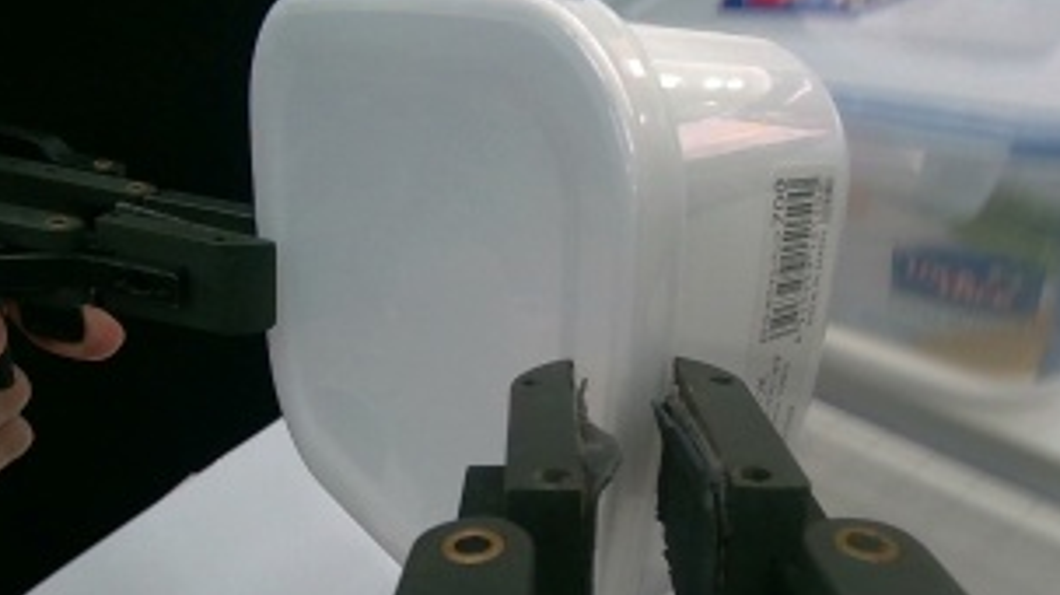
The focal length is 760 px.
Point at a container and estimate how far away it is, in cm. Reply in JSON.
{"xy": [547, 173], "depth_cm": 11.4}
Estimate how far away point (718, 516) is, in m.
0.075
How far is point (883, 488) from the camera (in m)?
0.386
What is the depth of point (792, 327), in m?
0.148
